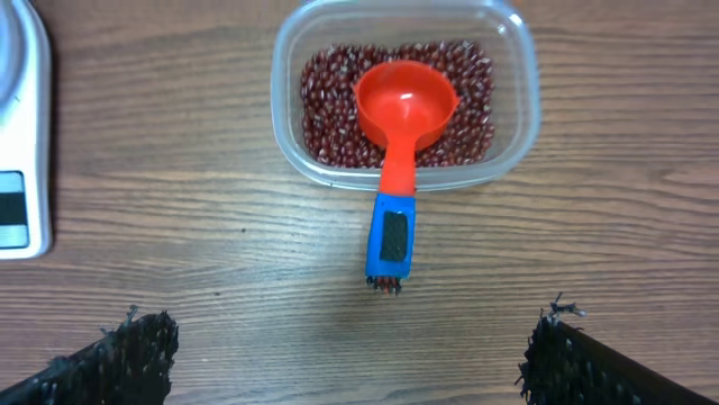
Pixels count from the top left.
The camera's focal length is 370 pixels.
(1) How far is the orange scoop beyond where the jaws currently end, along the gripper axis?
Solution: 7.7 inches
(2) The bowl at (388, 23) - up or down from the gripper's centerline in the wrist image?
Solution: up
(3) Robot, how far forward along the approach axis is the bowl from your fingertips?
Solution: 7.5 inches
